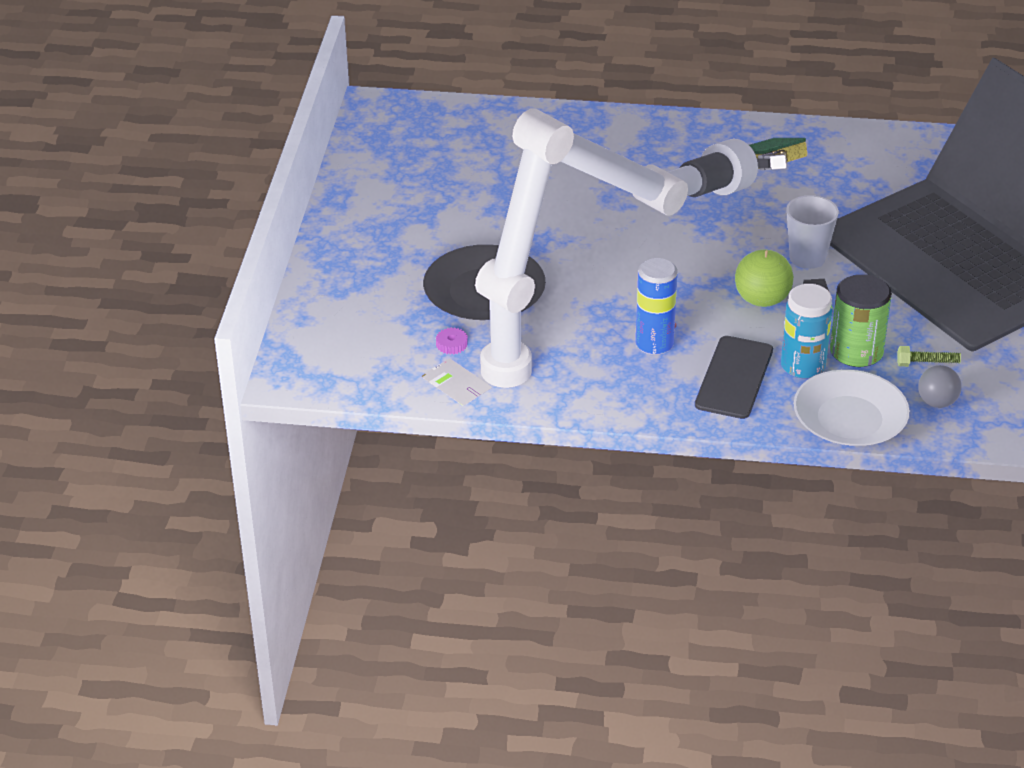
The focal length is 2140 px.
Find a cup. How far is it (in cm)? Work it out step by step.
Location: (810, 229)
Edge pixels: (798, 266), (815, 196)
Apparent span = √((815 − 798)² + (266 − 196)²) = 72 px
Physical span ≈ 10.4 cm
Depth = focal length × physical span ÷ apparent span = 2140 × 10.4 ÷ 72 = 309.1 cm
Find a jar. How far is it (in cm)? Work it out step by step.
Location: (806, 331)
Edge pixels: (802, 377), (811, 284)
Apparent span = √((811 − 802)² + (377 − 284)²) = 93 px
Physical span ≈ 13.1 cm
Depth = focal length × physical span ÷ apparent span = 2140 × 13.1 ÷ 93 = 301.4 cm
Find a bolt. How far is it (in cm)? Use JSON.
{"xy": [925, 357], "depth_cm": 291.6}
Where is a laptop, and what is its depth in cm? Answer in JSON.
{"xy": [957, 223], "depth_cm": 315.0}
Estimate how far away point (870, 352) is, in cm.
290.6
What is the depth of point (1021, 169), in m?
3.120
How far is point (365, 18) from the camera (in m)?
4.864
